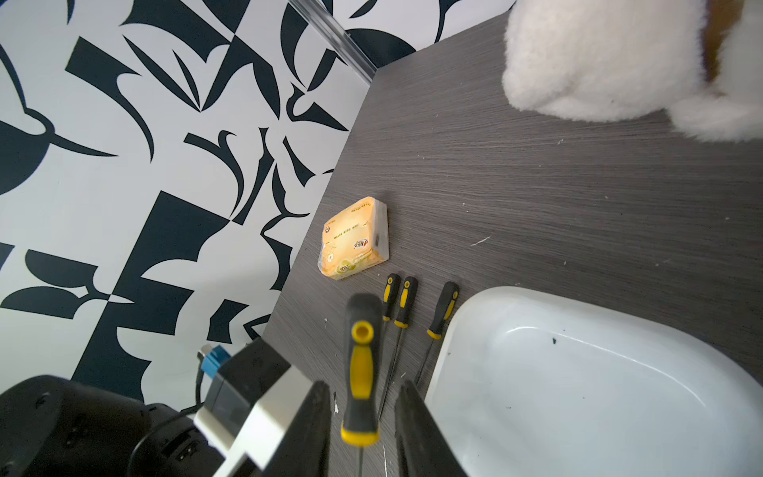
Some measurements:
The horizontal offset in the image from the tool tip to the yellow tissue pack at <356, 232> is 0.9 inches left.
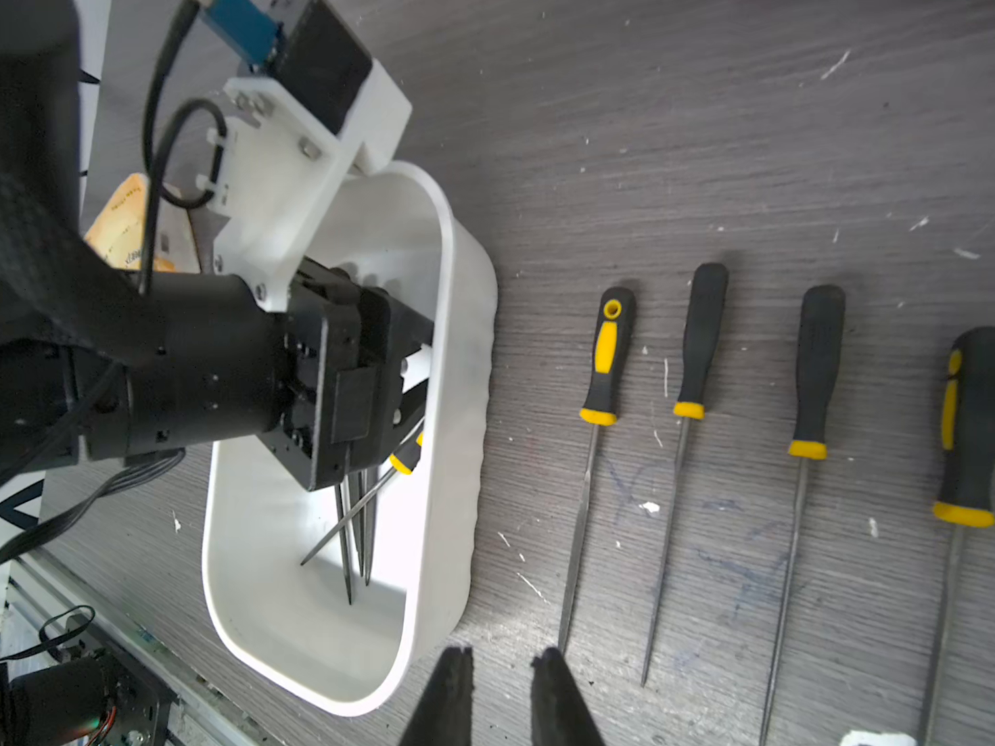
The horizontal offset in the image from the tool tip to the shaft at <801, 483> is 4.5 inches right.
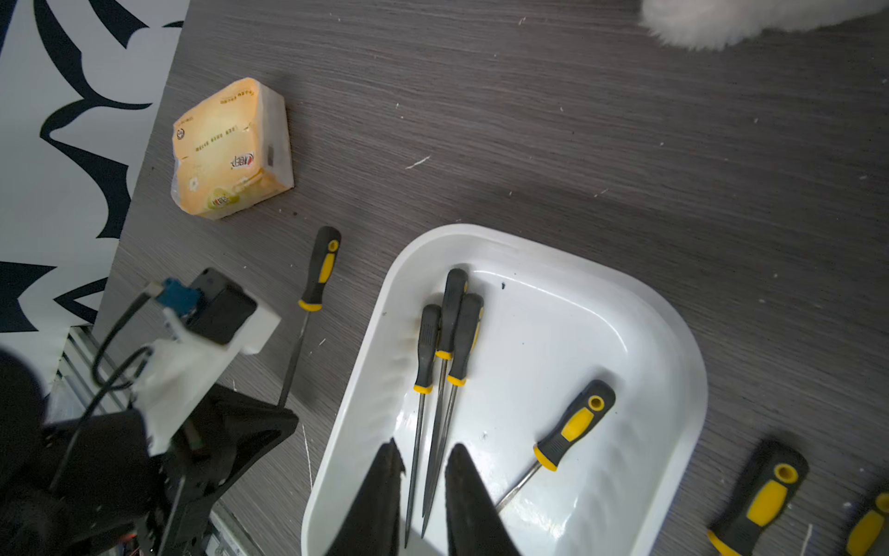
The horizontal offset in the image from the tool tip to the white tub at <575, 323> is 3.7 inches right.
